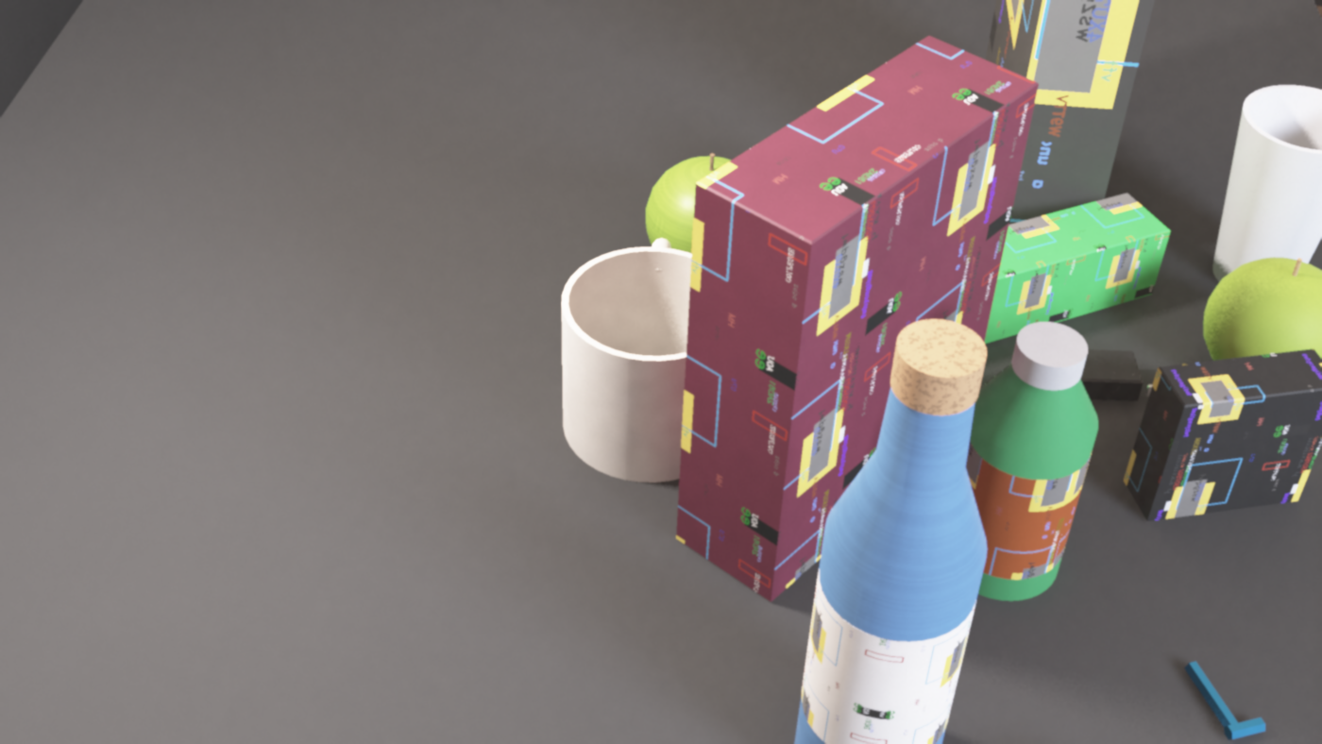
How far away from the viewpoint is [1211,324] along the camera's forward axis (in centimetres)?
87.3

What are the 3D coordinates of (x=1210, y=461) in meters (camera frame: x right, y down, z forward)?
(0.264, 0.043, 0.792)

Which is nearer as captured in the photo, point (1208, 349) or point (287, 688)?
point (287, 688)

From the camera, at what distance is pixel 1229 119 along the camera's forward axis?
1095 mm

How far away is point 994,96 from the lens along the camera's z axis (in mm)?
712

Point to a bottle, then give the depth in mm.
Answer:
(1030, 459), 713 mm

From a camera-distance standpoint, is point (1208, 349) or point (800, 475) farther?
point (1208, 349)

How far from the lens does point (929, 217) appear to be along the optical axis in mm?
701

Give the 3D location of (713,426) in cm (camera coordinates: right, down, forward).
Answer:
(2.3, 2.4, 73.0)

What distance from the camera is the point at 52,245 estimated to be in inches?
37.54

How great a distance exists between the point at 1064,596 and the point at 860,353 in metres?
0.166

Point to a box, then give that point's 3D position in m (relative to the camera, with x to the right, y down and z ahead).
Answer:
(1228,434), at (0.269, 0.030, 0.782)

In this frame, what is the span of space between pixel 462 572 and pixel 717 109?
42.8 cm

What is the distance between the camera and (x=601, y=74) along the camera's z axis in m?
1.113

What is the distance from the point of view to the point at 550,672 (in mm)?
733

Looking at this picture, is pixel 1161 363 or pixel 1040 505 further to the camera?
pixel 1161 363

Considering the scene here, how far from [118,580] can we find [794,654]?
1.030 ft

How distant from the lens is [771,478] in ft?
2.361

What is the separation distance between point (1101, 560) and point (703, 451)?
206 mm
